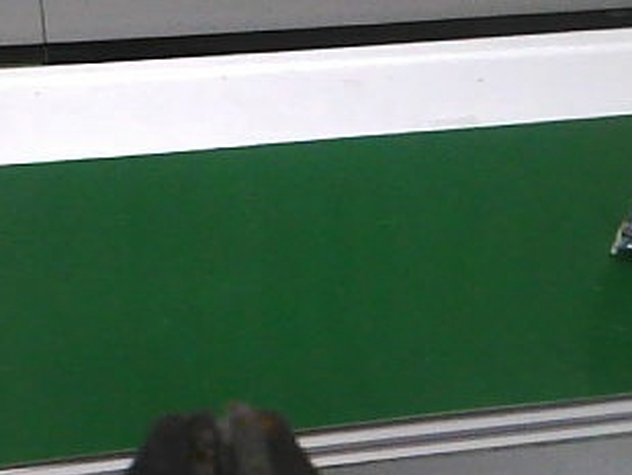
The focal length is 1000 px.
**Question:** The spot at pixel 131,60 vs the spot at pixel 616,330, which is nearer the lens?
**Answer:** spot at pixel 616,330

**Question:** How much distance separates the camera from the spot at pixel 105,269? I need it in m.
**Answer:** 0.379

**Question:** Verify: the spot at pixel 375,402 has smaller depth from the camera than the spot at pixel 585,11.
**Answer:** Yes

